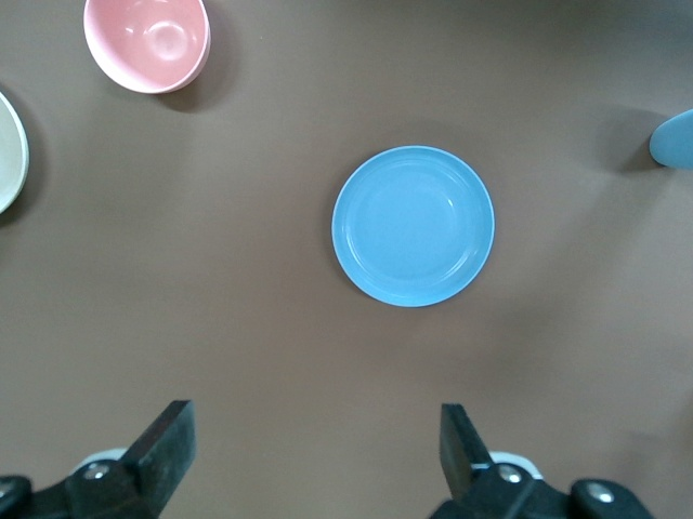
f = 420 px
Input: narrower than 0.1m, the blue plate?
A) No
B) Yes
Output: A
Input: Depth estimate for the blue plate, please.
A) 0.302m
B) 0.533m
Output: B
